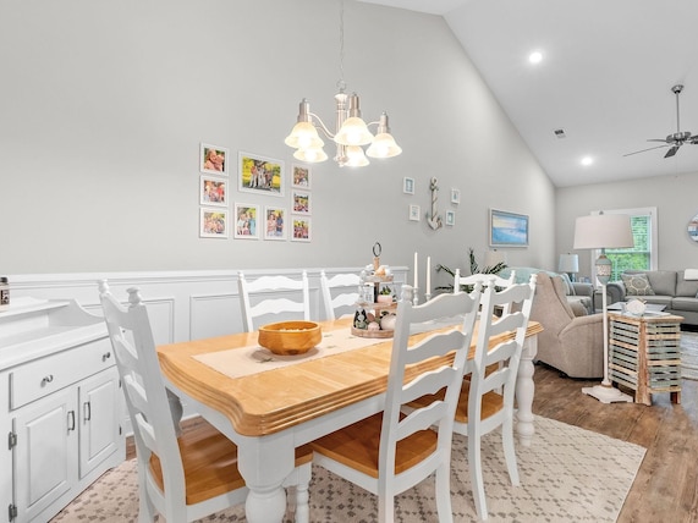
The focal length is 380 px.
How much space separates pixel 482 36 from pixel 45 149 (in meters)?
4.99

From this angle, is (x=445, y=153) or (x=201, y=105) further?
(x=445, y=153)

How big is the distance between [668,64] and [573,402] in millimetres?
4328

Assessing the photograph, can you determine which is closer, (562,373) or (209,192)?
(209,192)

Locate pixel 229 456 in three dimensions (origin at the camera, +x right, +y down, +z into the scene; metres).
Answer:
(-0.39, 0.64, 1.26)

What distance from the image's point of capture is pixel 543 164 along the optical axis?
710 centimetres

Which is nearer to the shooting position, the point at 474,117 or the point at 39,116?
the point at 39,116

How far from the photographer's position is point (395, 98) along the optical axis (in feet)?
13.9

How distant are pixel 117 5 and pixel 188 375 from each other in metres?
2.47

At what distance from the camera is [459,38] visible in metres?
5.09

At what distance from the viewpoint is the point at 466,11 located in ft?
15.3

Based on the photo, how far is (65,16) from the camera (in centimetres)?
223

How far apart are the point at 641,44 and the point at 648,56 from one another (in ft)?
0.71

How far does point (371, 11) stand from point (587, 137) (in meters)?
4.19

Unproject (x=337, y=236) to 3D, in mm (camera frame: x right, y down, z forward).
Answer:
(-103, -245, 3679)

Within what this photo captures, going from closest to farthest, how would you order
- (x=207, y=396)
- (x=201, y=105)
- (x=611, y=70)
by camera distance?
(x=207, y=396), (x=201, y=105), (x=611, y=70)

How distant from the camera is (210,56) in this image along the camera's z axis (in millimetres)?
2816

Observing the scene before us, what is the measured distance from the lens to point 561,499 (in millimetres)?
1718

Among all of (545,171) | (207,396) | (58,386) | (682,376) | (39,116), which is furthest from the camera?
(545,171)

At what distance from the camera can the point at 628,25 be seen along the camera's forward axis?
4.14 meters

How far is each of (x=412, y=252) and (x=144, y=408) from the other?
370 centimetres

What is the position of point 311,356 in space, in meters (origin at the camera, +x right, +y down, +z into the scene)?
(-0.14, 0.36, 1.45)

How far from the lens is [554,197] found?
7743mm
